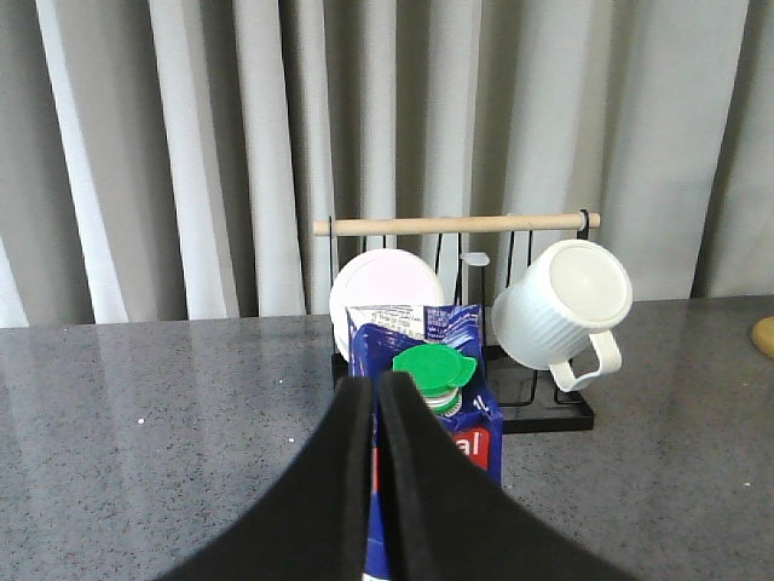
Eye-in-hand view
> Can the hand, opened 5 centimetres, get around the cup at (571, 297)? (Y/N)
N
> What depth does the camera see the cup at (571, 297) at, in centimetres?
43.6 centimetres
